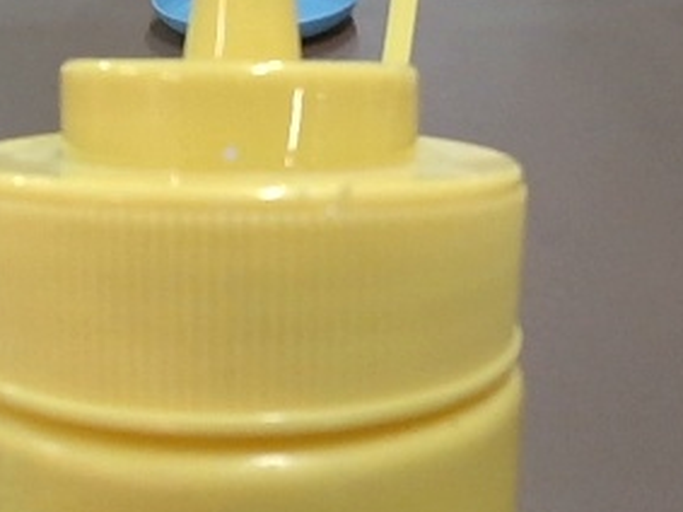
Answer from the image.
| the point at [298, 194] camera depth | 0.076 metres |
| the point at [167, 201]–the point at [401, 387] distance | 0.026 metres |
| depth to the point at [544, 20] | 0.890 metres |
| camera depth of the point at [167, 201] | 0.074 metres |
